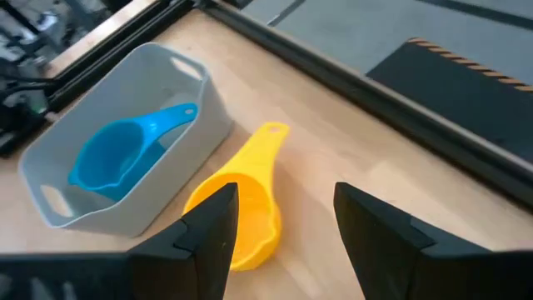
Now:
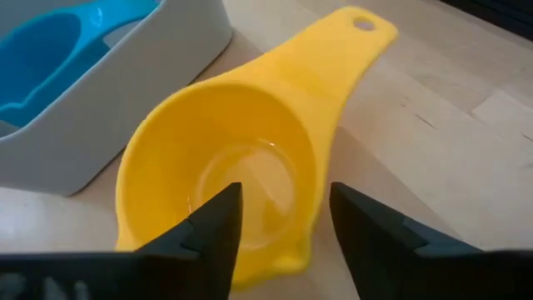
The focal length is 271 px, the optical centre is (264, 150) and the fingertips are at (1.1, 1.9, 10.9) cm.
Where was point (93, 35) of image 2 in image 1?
[153, 138]
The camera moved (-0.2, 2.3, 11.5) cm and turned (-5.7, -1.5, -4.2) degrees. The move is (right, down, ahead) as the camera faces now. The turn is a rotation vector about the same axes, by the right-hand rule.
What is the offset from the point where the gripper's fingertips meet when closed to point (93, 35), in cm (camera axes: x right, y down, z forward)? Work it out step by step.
Same point in image 1: (153, 138)
Lens distortion: small
Corrected for the turn = (153, 138) rotated by (5.7, 1.5, 4.2) degrees = (162, 103)
Parallax in x = 162 - 93 = 69 px
Pixels from centre = 162 - 264 = -102 px
Depth = (focal length × move right - pixels from centre × move ahead) / parallax = (271 × (-0.2) - (-102) × 11.5) / 69 = (-54.2 - (-1173)) / 69 = 1118.8 / 69 = 16.2 cm
Right of the camera ≈ -10.4 cm
Down from the camera ≈ -6.9 cm
From the fingertips = (right, down, depth) - fingertips = (-10.4, -6.9, 16.2) - (1.1, 1.9, 10.9) = (-11.5, -8.8, 5.3) cm
Would closing now pinch that exact spot? no
